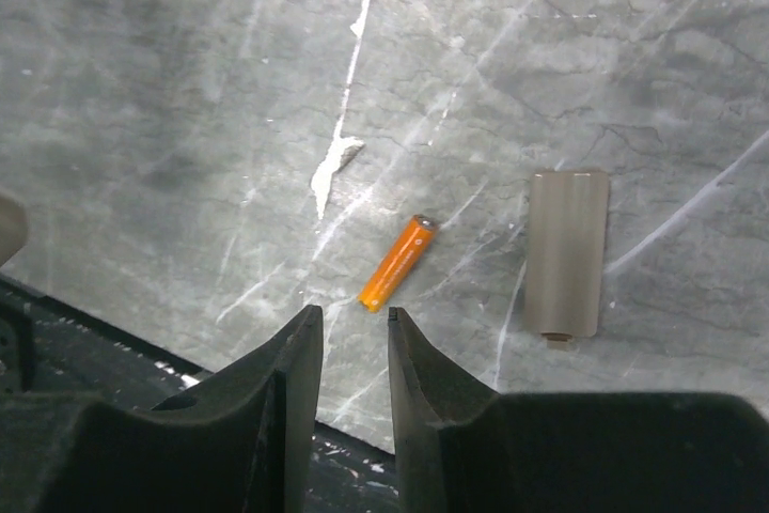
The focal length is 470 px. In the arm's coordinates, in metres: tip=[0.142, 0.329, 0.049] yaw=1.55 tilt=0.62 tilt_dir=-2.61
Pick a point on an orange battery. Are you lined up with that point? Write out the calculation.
Orange battery: pixel (417, 235)
Spot straight below the gripper: (385, 275)
Gap right in the picture ≈ 0.012 m
Gap up in the picture ≈ 0.017 m
Picture right, in the arm's axes = (cos(yaw), sin(yaw)) = (cos(1.55), sin(1.55)) = (0.021, 1.000)
Picture up, in the arm's axes = (-sin(yaw), cos(yaw)) = (-1.000, 0.021)
Move = gap right × picture right + gap up × picture up = 0.012 × (0.021, 1.000) + 0.017 × (-1.000, 0.021) = (-0.017, 0.012) m
Goal = tip + move = (0.142, 0.329) + (-0.017, 0.012) = (0.125, 0.341) m
Length of the move = √((-0.017)² + 0.012²) = 0.021 m
Lined up (within 0.02 m)? 0.021 ≥ 0.02, so no
